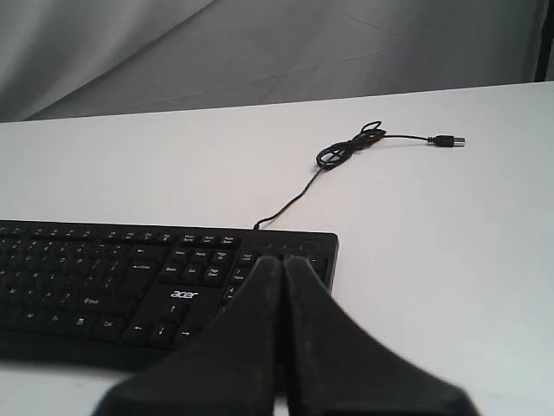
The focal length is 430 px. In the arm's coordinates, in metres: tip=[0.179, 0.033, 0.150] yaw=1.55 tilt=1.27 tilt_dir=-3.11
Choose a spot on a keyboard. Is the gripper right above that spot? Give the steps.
Keyboard: pixel (131, 277)
Spot straight below the gripper: below the picture
Offset right in the picture ≈ -0.150 m
Offset up in the picture ≈ 0.171 m
Picture right, in the arm's axes = (cos(yaw), sin(yaw)) = (cos(1.55), sin(1.55)) = (0.021, 1.000)
Picture up, in the arm's axes = (-sin(yaw), cos(yaw)) = (-1.000, 0.021)
Move = offset right × picture right + offset up × picture up = -0.150 × (0.021, 1.000) + 0.171 × (-1.000, 0.021) = (-0.174, -0.146) m
Target = tip + move = (0.179, 0.033) + (-0.174, -0.146) = (0.005, -0.113) m
Length of the move = √((-0.174)² + (-0.146)²) = 0.227 m
Lined up (within 0.02 m)? 0.227 ≥ 0.02, so no
